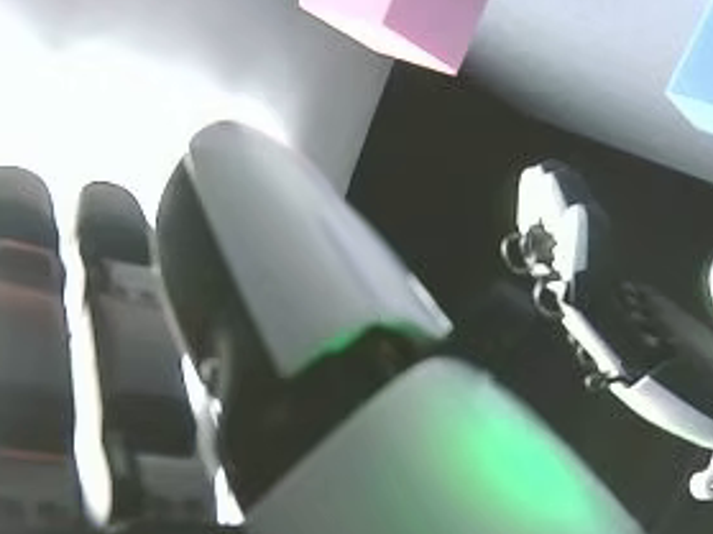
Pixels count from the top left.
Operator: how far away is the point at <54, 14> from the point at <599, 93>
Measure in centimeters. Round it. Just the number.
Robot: 42
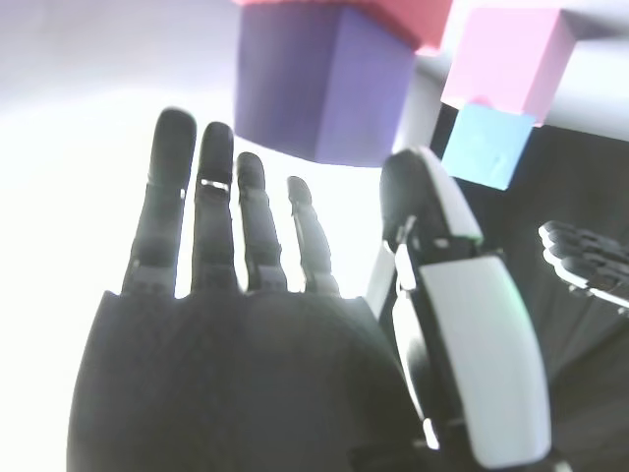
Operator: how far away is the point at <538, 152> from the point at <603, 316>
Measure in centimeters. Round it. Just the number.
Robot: 53
